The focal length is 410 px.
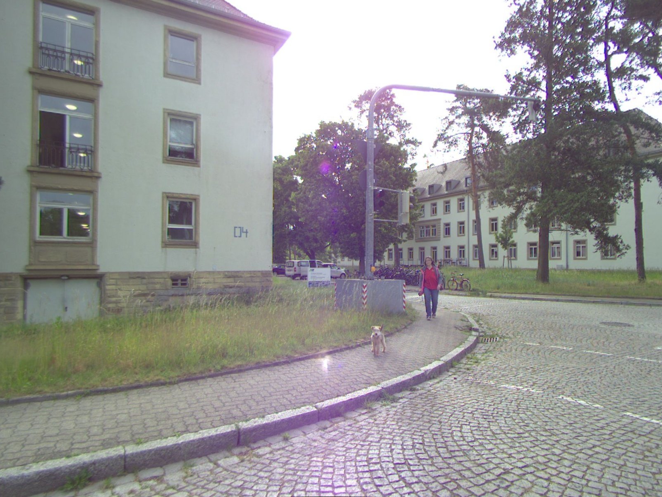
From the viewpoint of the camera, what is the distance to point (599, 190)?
66.2ft

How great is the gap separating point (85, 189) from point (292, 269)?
2513 cm

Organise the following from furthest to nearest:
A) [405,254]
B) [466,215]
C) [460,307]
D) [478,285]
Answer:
1. [405,254]
2. [466,215]
3. [478,285]
4. [460,307]

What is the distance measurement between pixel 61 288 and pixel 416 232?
59.9m

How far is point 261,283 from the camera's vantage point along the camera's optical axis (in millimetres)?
19299

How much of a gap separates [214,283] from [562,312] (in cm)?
1360

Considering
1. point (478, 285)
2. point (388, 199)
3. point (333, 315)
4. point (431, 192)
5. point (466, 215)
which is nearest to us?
point (333, 315)

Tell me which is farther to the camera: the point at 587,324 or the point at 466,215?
the point at 466,215

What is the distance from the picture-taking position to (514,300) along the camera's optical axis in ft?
52.6

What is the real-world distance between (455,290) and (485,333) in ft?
38.1

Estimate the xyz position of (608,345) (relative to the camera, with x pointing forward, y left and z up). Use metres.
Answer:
(7.54, -5.17, -1.73)

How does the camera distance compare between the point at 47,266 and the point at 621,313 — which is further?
the point at 47,266

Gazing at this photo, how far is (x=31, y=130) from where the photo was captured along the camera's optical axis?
15.1m

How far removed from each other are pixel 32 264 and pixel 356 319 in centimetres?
1315

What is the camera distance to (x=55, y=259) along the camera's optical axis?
15421 millimetres

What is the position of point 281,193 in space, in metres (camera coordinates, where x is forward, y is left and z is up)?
(55.21, 6.65, 7.12)

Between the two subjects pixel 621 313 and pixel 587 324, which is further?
pixel 621 313

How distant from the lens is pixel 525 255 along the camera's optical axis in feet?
170

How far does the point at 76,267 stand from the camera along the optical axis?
15743 millimetres

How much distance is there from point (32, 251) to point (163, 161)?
5.79 meters

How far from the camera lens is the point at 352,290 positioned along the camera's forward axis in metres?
10.2

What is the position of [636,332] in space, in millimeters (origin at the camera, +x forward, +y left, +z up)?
(8770, -6613, -1748)

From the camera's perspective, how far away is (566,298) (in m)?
16.6
